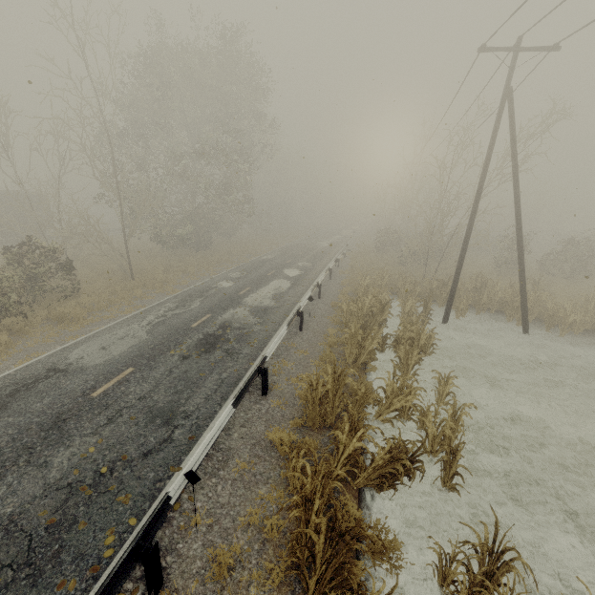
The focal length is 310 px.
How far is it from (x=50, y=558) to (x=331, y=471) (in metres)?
4.90

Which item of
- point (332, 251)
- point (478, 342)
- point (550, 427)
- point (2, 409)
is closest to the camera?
point (2, 409)

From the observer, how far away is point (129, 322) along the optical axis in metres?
13.6

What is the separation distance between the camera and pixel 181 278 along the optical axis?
21923 mm

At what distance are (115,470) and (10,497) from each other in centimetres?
166

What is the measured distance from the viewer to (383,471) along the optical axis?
636 centimetres

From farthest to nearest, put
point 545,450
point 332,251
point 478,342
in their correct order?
point 332,251 > point 478,342 > point 545,450

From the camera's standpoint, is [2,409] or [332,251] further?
[332,251]

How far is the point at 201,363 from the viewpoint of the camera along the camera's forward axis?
34.2 ft

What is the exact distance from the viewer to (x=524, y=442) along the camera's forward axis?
8.62 m

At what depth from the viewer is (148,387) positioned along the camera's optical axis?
29.5ft

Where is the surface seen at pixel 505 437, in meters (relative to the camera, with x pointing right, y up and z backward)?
(5.91, -3.98, -8.76)

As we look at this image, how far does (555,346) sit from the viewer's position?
46.8 ft

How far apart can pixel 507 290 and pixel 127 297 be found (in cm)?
2213

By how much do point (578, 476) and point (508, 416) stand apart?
2.13 metres

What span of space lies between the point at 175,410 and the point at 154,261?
21.5m

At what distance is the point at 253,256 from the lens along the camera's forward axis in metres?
30.8

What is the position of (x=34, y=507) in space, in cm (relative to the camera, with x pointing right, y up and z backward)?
(-469, -375, -548)

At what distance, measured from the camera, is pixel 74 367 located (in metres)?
9.87

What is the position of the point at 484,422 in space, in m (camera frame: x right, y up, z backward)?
(5.66, -3.78, -9.33)

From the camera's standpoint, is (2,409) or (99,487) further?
(2,409)

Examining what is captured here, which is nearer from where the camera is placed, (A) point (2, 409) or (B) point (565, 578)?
(B) point (565, 578)
